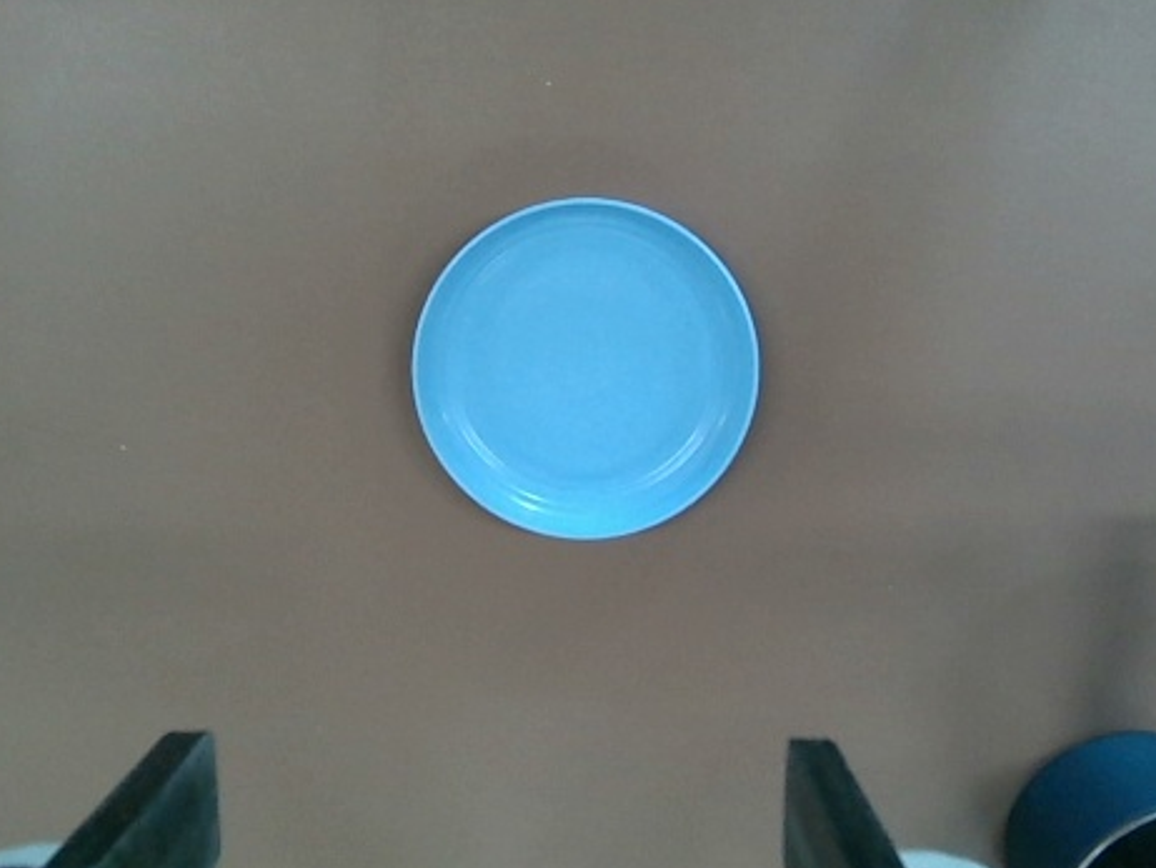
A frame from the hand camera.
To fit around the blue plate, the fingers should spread 0.20 metres.
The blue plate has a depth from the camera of 0.57 metres.
